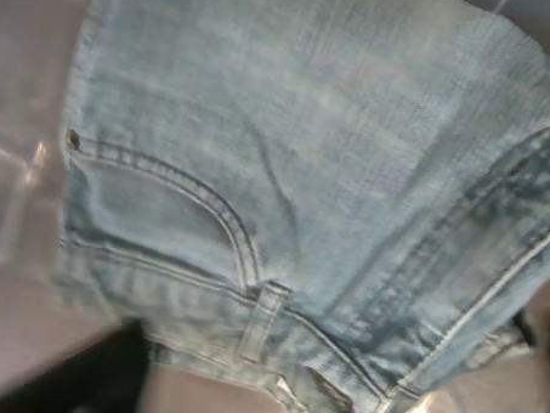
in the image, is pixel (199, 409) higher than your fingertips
no

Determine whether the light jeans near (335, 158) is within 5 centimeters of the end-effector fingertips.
no

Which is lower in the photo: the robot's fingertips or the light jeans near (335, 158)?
the robot's fingertips

